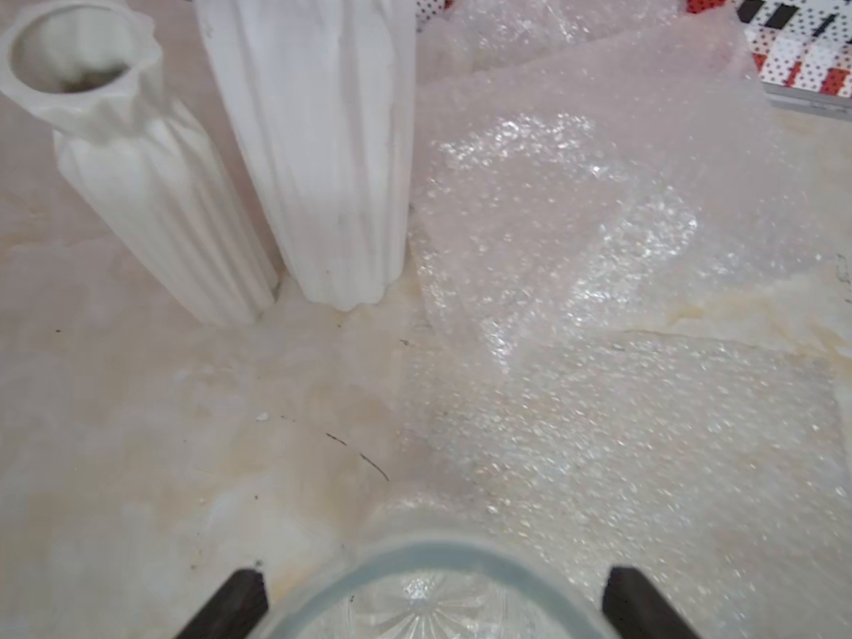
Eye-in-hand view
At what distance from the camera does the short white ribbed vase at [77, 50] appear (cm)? 17.8 centimetres
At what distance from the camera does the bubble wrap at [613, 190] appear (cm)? 29.8 centimetres
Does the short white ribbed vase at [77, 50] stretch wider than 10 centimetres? nope
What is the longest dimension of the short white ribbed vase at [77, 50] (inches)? 6.8 inches
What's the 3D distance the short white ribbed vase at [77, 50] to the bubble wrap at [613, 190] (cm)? 26.8 centimetres
